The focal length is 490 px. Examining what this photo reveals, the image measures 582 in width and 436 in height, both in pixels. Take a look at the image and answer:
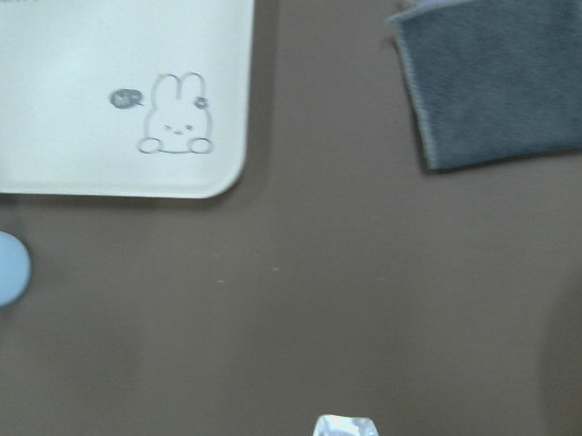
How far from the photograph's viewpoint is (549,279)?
311 mm

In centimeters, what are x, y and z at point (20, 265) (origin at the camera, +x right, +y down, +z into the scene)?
(-20.9, 3.7, 38.6)

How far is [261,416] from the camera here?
0.339 m

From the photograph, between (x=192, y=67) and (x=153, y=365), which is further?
(x=192, y=67)

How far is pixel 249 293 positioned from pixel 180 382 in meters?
0.082

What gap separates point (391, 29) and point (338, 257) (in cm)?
17.0

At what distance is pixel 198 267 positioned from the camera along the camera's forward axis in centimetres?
36.5

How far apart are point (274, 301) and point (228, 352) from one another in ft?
0.162

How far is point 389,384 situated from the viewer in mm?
324

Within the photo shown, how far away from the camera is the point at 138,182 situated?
38.4 centimetres

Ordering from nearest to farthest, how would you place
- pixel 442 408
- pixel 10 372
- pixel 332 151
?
pixel 442 408 → pixel 332 151 → pixel 10 372

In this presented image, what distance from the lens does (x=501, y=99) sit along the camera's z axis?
1.062 ft

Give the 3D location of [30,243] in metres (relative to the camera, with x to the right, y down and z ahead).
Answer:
(-0.208, 0.021, 0.400)

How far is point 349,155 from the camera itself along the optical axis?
0.351 meters

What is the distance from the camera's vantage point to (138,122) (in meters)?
0.392

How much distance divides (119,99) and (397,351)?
11.33 inches

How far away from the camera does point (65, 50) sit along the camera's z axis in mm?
417

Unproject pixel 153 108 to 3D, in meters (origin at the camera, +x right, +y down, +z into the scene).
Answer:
(-0.107, -0.085, 0.391)

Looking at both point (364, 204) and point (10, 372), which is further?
point (10, 372)

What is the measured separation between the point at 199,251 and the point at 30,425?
0.188 metres

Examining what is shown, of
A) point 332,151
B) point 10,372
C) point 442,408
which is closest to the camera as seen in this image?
point 442,408

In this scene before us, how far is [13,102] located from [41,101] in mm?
28
